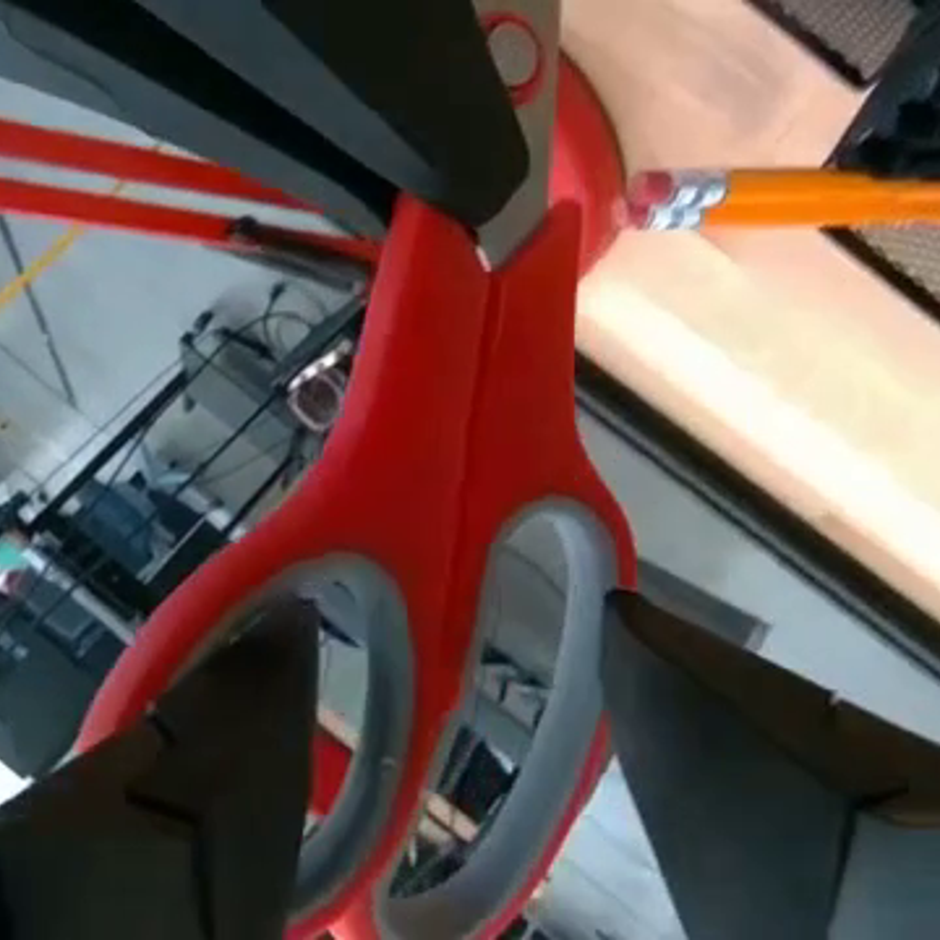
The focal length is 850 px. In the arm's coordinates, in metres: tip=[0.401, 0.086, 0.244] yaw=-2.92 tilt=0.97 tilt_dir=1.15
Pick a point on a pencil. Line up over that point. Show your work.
Pencil: at (889, 194)
Where the gripper would land: (914, 79)
Gap right in the image ≈ 0.008 m (measured parallel to the ground, though from here the point appears left of the landing spot)
Gap up in the image ≈ -0.023 m
Image right, in the arm's axes = (cos(yaw), sin(yaw)) = (cos(-2.92), sin(-2.92)) = (-0.976, -0.220)
Image up, in the arm's axes = (-sin(yaw), cos(yaw)) = (0.220, -0.976)
Move = gap right × image right + gap up × image up = 0.008 × (-0.976, -0.220) + (-0.023) × (0.220, -0.976) = (-0.013, 0.021) m
New position = tip + move = (0.401, 0.086) + (-0.013, 0.021) = (0.388, 0.107) m
Distance to move = √((-0.013)² + 0.021²) = 0.025 m
Lined up already (within 0.02 m)? 0.025 ≥ 0.02, so no
